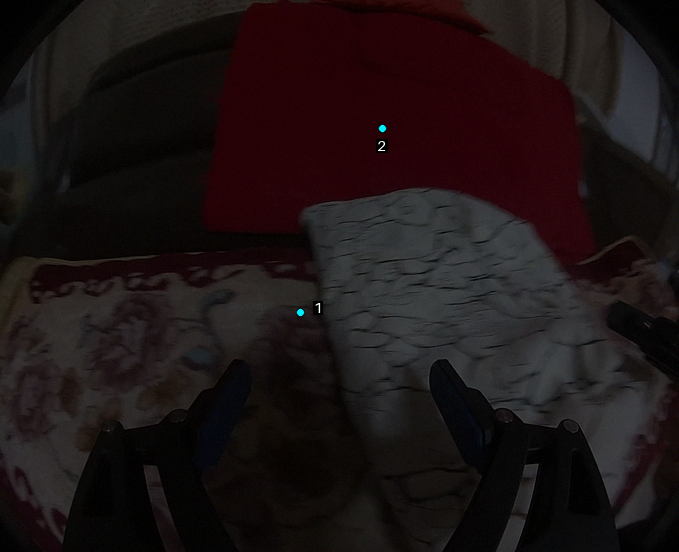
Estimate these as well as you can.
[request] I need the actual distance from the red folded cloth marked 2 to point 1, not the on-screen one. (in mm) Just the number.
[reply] 399
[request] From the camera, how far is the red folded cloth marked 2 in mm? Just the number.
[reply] 424
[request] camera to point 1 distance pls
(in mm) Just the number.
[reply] 242
